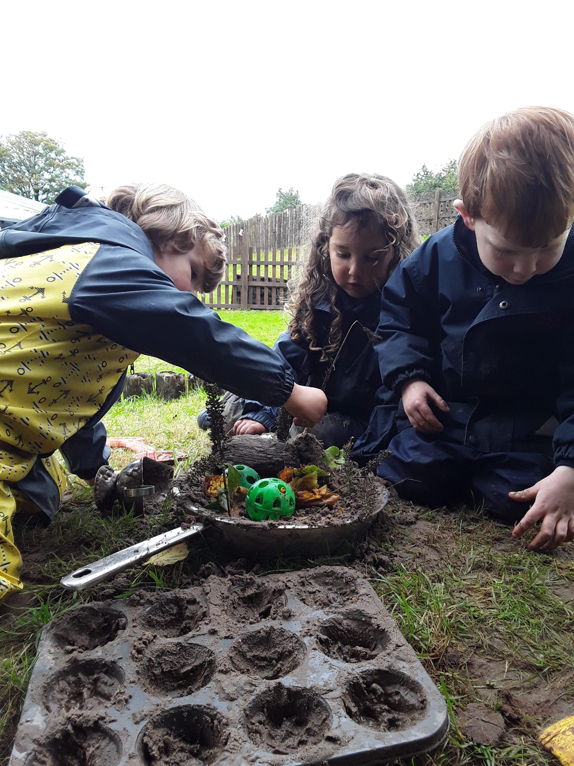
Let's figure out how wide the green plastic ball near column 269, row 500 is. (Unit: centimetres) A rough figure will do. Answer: 6 centimetres
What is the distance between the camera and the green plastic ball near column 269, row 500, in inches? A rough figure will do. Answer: 33 inches
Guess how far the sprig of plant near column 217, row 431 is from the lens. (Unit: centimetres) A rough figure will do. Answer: 91 centimetres
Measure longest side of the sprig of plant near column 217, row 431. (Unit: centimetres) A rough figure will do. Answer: 18 centimetres
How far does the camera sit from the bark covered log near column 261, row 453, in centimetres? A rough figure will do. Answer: 98 centimetres
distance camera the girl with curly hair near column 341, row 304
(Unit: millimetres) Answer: 1281 millimetres
